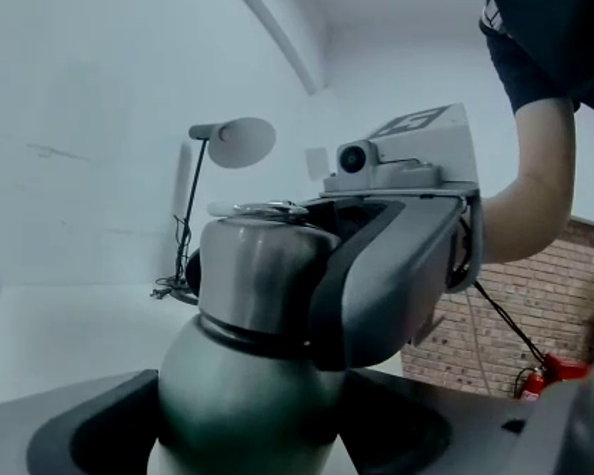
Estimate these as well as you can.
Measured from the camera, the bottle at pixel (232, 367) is 0.07 m away.
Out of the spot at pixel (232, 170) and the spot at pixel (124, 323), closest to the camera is the spot at pixel (124, 323).
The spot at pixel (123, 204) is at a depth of 0.43 m.
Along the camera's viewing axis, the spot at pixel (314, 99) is 1.62 m out.
